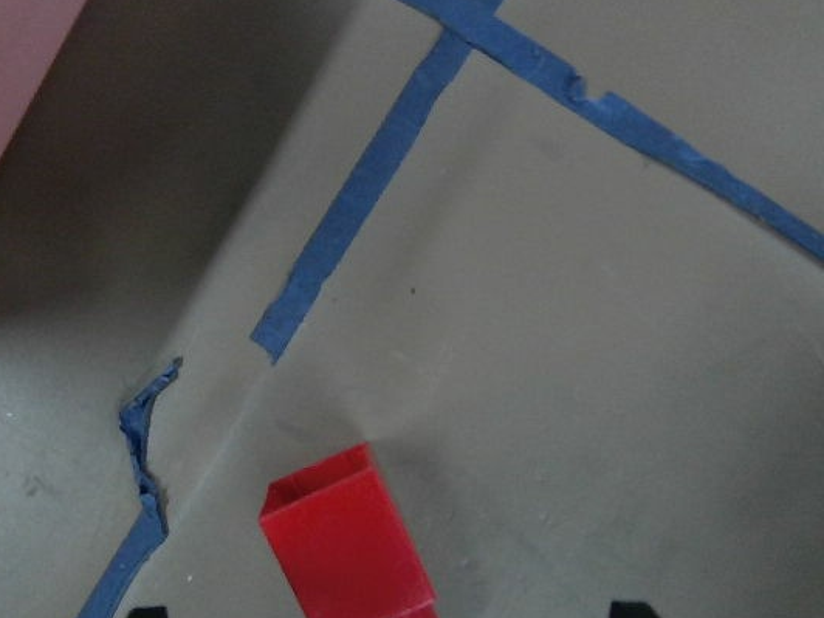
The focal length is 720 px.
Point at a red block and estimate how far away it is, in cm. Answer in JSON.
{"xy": [330, 521], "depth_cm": 17.3}
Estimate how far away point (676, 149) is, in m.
0.20
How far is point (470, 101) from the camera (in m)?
0.20
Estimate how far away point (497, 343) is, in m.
0.20
